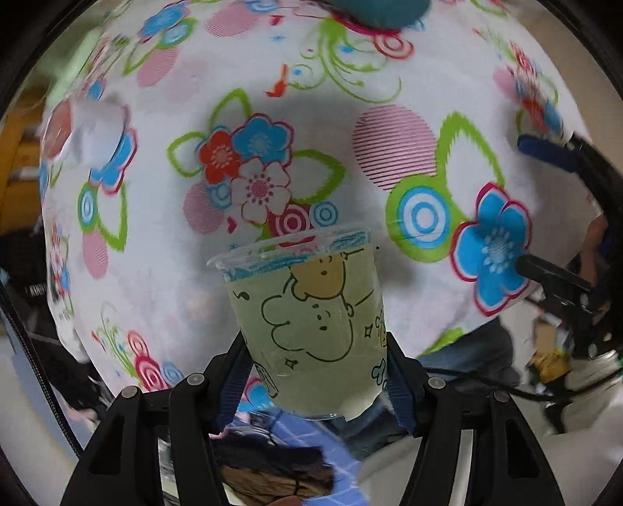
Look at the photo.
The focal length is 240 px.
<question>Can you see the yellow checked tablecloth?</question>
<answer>No</answer>
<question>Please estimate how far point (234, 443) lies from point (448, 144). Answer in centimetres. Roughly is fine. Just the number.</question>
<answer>83</answer>
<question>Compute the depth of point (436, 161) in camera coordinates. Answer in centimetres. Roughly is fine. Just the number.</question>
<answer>13</answer>
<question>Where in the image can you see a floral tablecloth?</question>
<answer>(389, 97)</answer>
